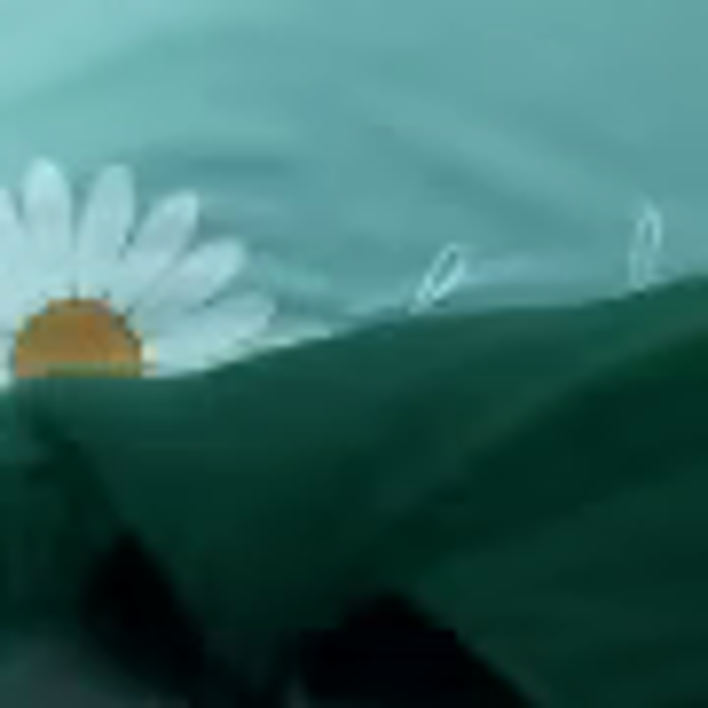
<question>Using depth, how far is the point at (121,82) from the point at (153,192)? [centimetres] Round it. Tell me briefly.</question>
<answer>Just about 3 centimetres.</answer>
<question>How far is the point at (531,177) located from the point at (161,357)? [centimetres] Round it. Tell me briefly.</question>
<answer>About 12 centimetres.</answer>
<question>does the point at (271,232) exceed 40 centimetres in distance from the camera</question>
<answer>yes</answer>
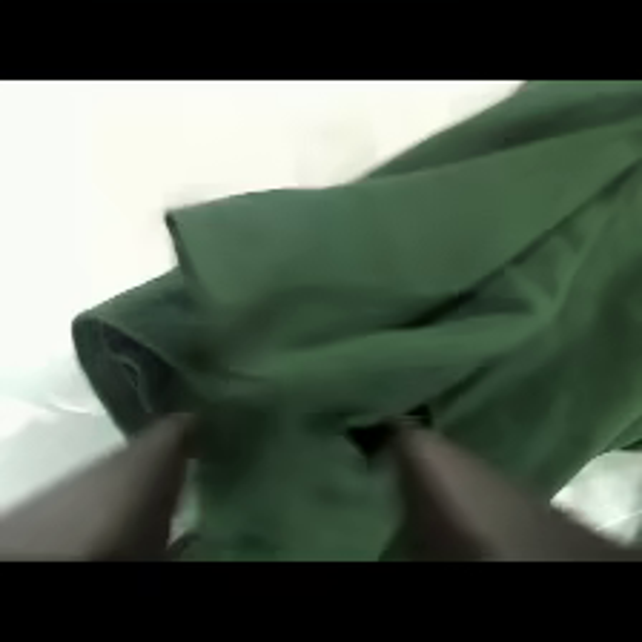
<question>Using depth, how far is the point at (184,136) from the point at (597,485)? [centimetres] Round it. Tell me briefly.</question>
<answer>Just about 25 centimetres.</answer>
<question>How far is the point at (144,216) located from the point at (38,402)? [centimetres] Round it. Tell me briefly.</question>
<answer>About 8 centimetres.</answer>
<question>does the point at (184,136) exceed 12 centimetres in distance from the camera</question>
<answer>yes</answer>
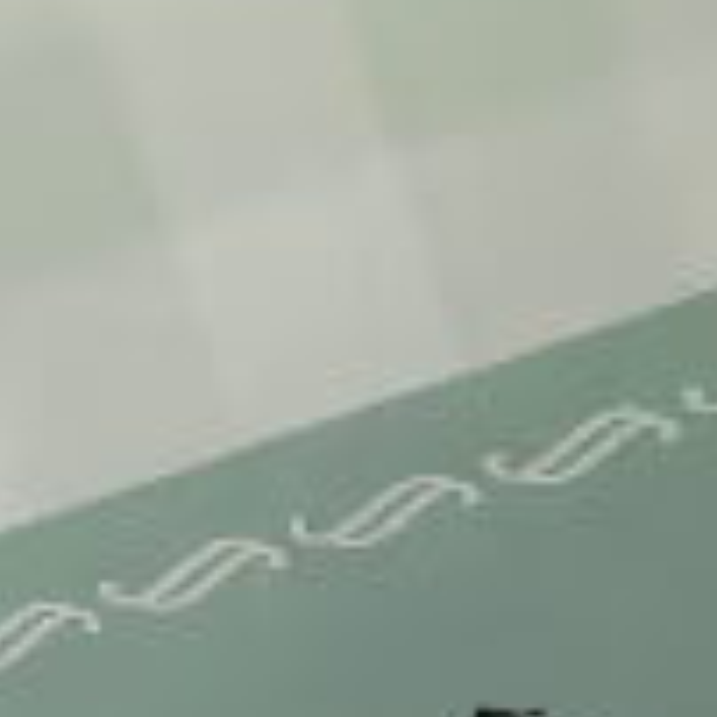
<question>Using depth, how far is the point at (223,301) from the point at (166,152)? [centimetres] Round it. Tell me briefly.</question>
<answer>Just about 3 centimetres.</answer>
<question>How far is the point at (223,464) located from the point at (393,273)? [centimetres] Round it. Tell me briefly.</question>
<answer>About 4 centimetres.</answer>
<question>does the point at (365,663) exceed 10 centimetres in distance from the camera</question>
<answer>yes</answer>
